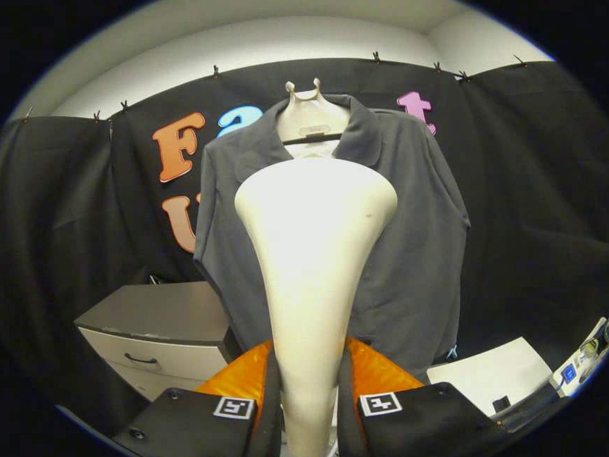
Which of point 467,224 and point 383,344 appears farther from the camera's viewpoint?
point 383,344

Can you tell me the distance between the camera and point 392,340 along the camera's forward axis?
34.2 centimetres

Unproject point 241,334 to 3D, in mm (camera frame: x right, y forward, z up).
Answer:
(-107, 335, -201)

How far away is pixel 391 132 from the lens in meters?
0.313

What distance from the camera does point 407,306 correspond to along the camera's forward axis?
338 mm

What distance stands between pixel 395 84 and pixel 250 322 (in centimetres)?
118.9

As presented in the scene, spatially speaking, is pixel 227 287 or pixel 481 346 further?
pixel 481 346

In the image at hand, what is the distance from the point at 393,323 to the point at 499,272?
0.954m

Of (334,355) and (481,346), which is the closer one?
(334,355)

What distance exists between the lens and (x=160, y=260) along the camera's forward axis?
42.19 inches

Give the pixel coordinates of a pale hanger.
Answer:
[310, 120]

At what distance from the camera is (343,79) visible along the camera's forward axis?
0.840 m

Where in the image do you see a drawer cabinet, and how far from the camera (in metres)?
(161,334), 0.360 metres

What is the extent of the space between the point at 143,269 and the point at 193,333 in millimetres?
959

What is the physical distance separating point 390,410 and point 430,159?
0.362 meters

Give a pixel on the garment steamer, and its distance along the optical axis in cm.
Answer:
(312, 264), 10.7 cm

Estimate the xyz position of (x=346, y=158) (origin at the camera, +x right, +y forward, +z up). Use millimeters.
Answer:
(59, 316, 116)

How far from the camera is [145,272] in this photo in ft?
3.442

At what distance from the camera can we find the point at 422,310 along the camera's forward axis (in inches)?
13.16

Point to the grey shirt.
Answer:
(415, 250)

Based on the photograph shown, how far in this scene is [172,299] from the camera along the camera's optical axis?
51.8cm
